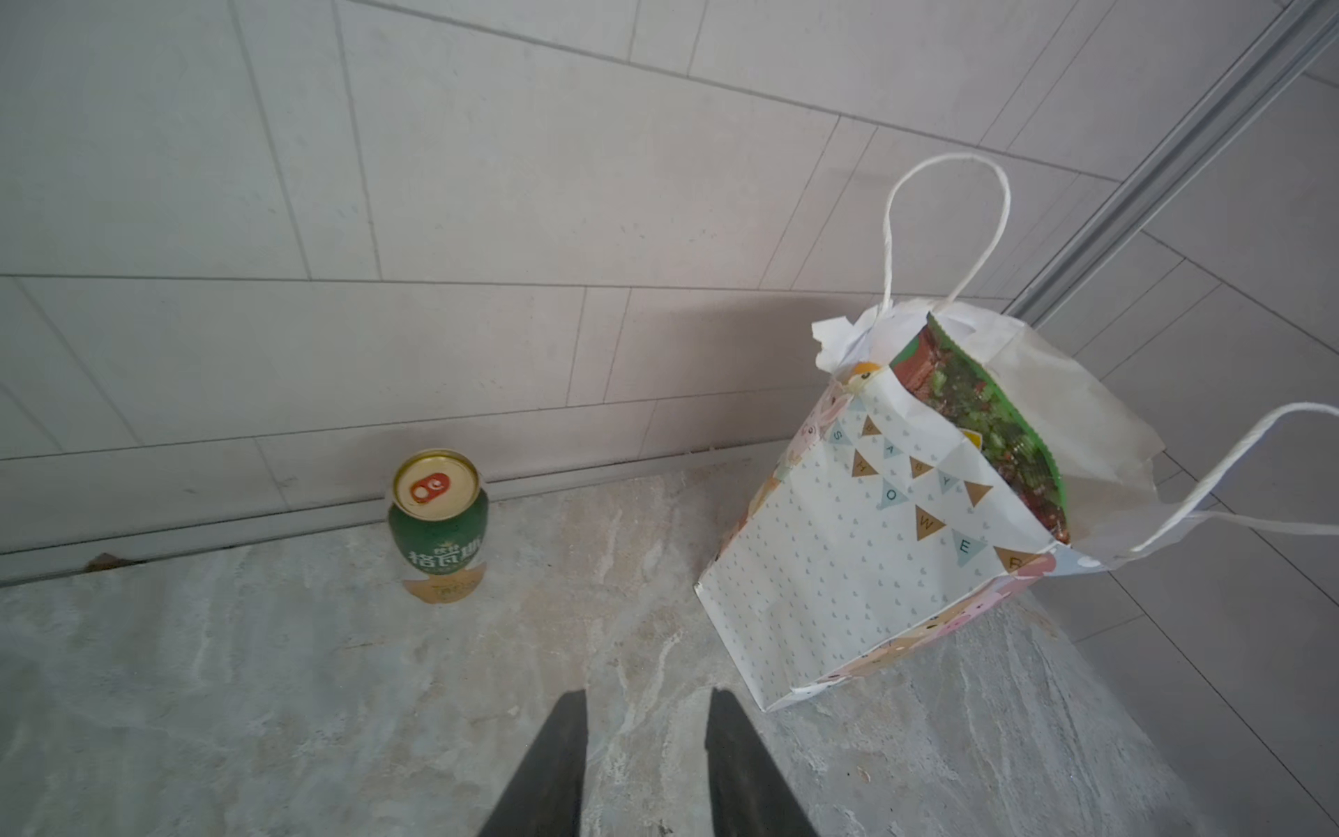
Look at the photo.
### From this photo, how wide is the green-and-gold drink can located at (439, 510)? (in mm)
63 mm.

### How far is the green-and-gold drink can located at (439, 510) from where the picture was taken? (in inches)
12.0 in.

